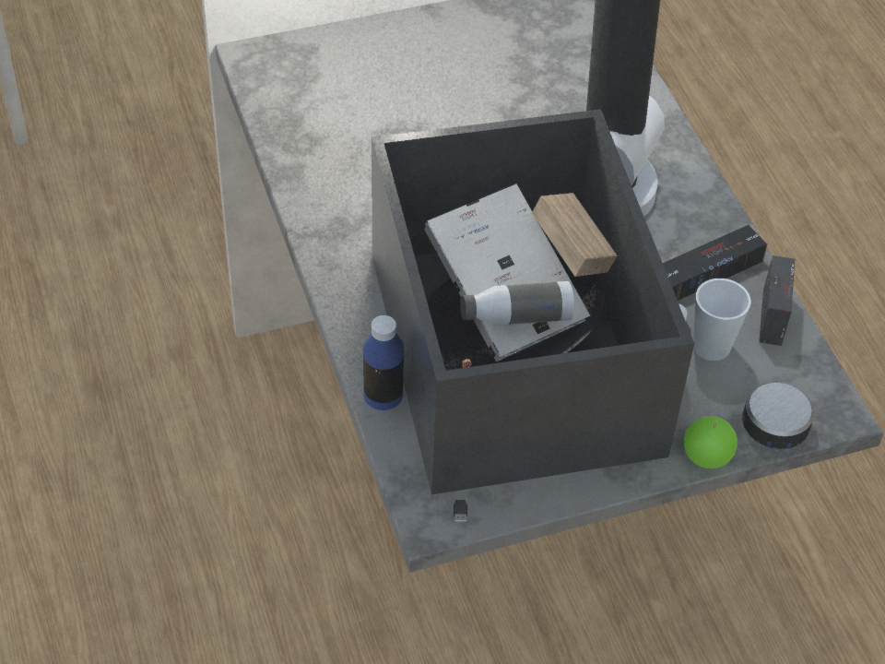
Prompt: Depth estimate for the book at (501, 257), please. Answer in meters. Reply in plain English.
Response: Measured from the camera, the book at (501, 257) is 2.09 meters away.

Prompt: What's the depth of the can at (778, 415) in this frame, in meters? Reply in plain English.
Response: From the lens, the can at (778, 415) is about 2.08 meters away.

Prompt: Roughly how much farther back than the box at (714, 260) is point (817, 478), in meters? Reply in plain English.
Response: The depth offset of point (817, 478) relative to the box at (714, 260) is 0.67 meters.

